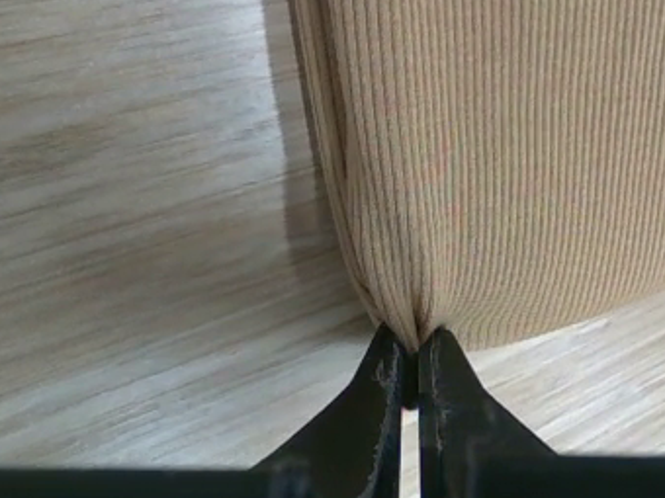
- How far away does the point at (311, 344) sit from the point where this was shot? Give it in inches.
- 5.8 inches
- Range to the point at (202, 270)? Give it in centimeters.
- 13.0 centimeters
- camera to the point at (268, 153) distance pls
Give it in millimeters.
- 126 millimeters
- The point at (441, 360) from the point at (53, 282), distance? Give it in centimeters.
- 6.0 centimeters
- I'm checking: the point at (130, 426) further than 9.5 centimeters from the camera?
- Yes
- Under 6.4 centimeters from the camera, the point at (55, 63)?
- No
